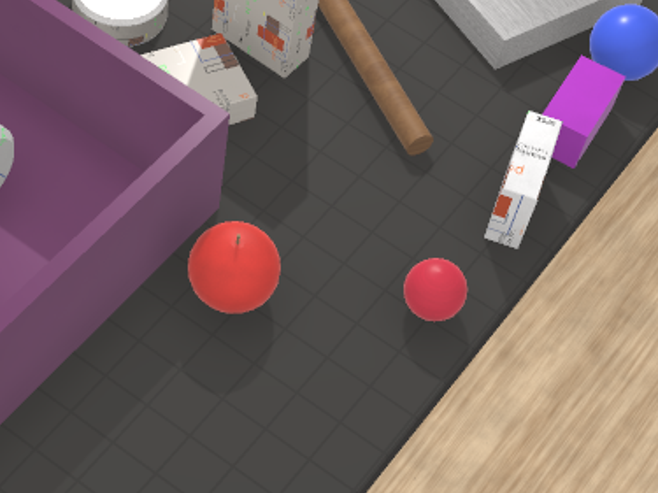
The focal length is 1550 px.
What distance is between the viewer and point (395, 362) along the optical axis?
1.213 m

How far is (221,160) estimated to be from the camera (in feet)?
4.008

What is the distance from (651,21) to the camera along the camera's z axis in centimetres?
137.0

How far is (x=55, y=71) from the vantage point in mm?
1267

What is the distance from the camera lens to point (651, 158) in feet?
7.884

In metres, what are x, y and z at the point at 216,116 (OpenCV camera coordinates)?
(-0.085, -0.098, 1.177)

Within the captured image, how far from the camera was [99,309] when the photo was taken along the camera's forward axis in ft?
3.861

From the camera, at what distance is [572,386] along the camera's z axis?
214.8 centimetres

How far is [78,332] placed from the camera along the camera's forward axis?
116.6cm

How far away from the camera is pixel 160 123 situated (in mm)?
1222
